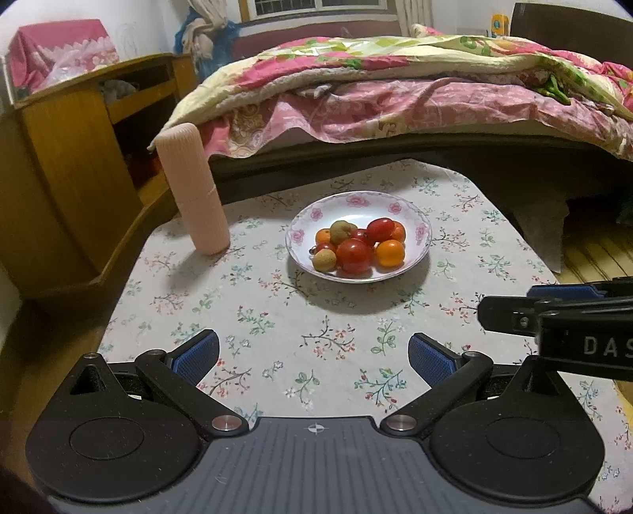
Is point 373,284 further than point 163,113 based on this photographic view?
No

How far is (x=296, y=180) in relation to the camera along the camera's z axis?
0.473 meters

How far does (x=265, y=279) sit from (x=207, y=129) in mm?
271

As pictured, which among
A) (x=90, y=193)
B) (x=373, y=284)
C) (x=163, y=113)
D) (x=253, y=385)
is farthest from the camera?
(x=163, y=113)

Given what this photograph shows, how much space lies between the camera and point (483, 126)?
0.449m

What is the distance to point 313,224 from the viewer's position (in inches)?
15.96

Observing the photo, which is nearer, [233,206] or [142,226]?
[233,206]

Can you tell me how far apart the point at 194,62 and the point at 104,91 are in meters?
1.752

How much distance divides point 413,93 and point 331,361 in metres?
0.444

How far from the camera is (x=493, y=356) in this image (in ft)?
0.790

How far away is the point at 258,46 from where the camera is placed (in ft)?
6.723

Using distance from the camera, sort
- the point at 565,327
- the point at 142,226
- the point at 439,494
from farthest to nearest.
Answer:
the point at 142,226, the point at 565,327, the point at 439,494

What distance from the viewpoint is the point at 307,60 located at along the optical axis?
423 millimetres

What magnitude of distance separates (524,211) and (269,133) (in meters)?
0.692

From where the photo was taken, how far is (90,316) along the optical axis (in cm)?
66.9

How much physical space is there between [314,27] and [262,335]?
2750 millimetres

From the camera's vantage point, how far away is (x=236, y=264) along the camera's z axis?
1.285ft

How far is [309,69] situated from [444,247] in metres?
0.340

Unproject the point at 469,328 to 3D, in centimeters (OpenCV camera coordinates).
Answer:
(15.9, 6.3, 27.0)

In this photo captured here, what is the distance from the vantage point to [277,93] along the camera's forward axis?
412mm

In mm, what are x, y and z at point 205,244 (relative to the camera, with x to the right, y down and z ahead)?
(-153, -31, 394)

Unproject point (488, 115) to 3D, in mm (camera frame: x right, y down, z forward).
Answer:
(318, -278, 423)

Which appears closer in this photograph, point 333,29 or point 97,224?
point 97,224
